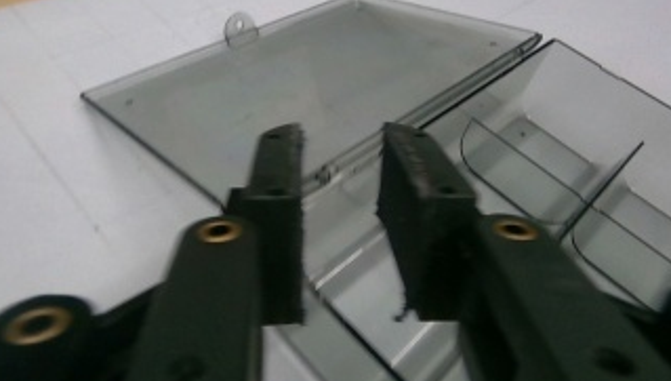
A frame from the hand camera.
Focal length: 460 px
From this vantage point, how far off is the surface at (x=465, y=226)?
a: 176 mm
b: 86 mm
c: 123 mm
b
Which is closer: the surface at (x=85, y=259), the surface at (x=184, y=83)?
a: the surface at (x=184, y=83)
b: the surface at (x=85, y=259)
b
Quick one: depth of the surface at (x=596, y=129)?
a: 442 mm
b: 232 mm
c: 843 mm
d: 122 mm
b
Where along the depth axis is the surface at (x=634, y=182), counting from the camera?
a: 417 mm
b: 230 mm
b
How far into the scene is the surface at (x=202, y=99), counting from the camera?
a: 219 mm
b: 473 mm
a
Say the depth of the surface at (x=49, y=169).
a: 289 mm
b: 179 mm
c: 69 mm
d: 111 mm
b
